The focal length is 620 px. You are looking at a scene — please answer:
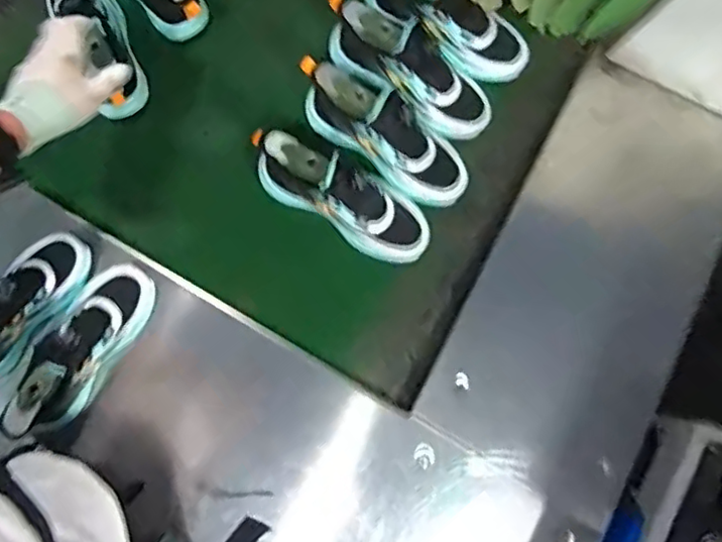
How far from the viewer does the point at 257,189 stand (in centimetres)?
81.5

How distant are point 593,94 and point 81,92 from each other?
25.03 inches

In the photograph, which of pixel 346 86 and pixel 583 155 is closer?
pixel 346 86

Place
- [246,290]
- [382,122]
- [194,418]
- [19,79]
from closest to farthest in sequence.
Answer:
[19,79] → [382,122] → [246,290] → [194,418]

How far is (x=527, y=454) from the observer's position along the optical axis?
0.80 m

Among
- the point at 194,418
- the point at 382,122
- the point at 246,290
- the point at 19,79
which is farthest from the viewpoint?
the point at 194,418

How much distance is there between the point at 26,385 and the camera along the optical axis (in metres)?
0.62

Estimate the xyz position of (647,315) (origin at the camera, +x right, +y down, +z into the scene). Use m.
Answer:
(0.331, 0.044, 0.808)

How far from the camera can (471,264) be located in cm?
81.4

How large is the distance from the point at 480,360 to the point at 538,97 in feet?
1.15

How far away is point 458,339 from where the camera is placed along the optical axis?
2.607 feet

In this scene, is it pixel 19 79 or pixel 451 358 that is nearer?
pixel 19 79

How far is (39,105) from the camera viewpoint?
541 mm

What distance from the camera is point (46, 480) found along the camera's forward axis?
0.52m

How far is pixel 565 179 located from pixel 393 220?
0.754 feet

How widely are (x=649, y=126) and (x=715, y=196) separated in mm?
109

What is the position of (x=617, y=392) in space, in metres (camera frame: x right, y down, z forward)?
(0.292, 0.133, 0.809)

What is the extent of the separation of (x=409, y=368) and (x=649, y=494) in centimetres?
36.8

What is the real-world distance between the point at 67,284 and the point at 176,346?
0.67 metres

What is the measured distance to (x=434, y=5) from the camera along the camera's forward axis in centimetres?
75.5

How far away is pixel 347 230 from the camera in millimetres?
759

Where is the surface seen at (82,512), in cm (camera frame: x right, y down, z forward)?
(-23.1, 19.5, 51.4)

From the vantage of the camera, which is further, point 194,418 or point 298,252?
point 194,418
